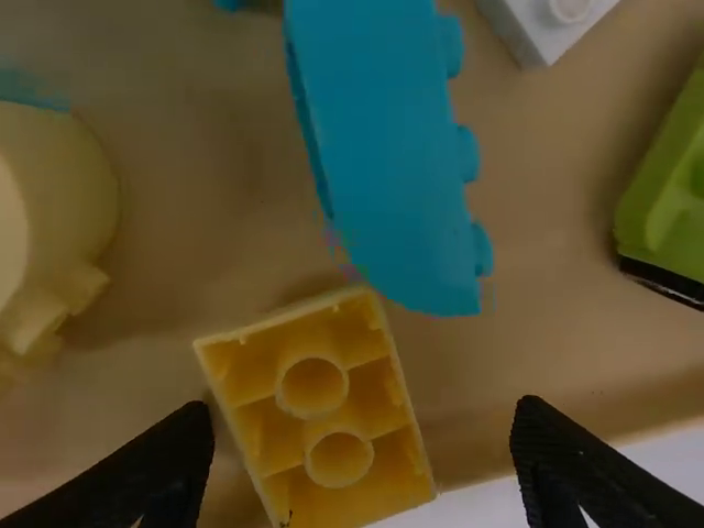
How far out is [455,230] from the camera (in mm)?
64

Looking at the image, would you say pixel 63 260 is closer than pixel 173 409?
Yes

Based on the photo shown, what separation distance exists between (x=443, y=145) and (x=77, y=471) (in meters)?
0.105

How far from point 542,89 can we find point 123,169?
89 mm

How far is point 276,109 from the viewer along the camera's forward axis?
8.5 cm

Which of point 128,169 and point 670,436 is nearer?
point 128,169

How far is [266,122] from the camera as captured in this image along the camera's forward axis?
0.279ft

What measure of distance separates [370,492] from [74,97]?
9.5 centimetres

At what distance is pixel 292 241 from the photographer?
0.301 feet

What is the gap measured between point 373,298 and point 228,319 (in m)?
0.037

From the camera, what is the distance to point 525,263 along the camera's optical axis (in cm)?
10.2

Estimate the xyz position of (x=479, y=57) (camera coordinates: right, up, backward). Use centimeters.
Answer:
(2.5, 4.4, -9.0)

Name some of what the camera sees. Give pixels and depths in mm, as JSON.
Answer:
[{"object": "yellow block", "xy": [314, 400], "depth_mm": 81}]

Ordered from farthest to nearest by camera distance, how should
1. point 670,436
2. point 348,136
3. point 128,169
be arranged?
point 670,436 > point 128,169 > point 348,136

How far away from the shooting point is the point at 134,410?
0.095 metres

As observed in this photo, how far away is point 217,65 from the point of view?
3.20 inches

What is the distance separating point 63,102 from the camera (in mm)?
78

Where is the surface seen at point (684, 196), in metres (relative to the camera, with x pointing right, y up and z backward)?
(0.064, 0.014, -0.084)
